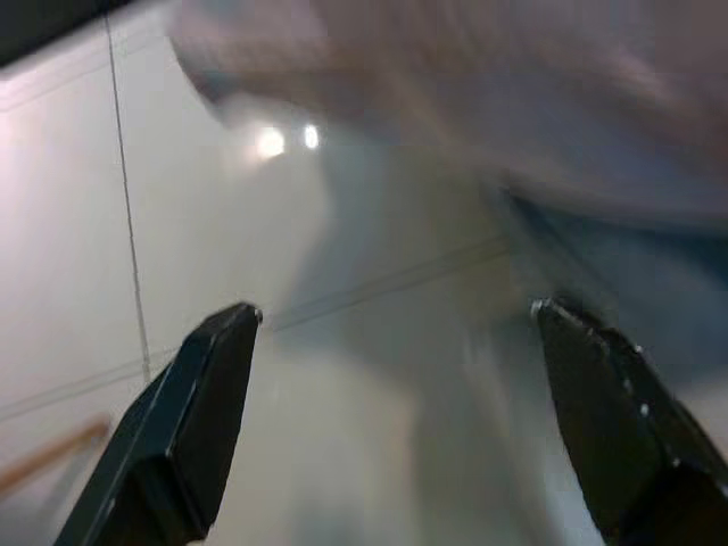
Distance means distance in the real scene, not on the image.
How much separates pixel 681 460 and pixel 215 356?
2.93 inches

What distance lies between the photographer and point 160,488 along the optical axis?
66 millimetres

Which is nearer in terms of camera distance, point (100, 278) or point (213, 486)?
point (213, 486)

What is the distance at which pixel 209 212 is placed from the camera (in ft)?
2.52

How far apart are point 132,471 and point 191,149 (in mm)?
827

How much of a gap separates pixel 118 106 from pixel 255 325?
3.042ft

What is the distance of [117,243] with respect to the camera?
30.97 inches

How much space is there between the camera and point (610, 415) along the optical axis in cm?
7.8

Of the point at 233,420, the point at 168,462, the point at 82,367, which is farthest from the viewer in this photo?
the point at 82,367

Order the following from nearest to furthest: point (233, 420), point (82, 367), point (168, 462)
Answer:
point (168, 462) → point (233, 420) → point (82, 367)

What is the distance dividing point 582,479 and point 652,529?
0.01 meters

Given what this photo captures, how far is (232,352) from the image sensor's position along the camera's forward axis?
0.303 feet

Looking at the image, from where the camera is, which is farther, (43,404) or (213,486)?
(43,404)

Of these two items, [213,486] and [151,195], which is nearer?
[213,486]

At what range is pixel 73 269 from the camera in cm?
79.6

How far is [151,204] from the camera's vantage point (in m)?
0.80

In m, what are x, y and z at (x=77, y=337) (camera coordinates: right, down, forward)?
(-0.479, 0.109, 0.760)

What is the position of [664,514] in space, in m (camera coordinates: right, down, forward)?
(0.044, 0.036, 0.068)

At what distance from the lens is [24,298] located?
2.649ft

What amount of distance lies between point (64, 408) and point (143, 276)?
23.9 cm

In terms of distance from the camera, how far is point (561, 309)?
0.10 meters

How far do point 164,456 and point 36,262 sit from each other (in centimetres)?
94.3

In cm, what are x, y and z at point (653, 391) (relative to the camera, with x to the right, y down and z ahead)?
(4.6, 1.9, 7.4)
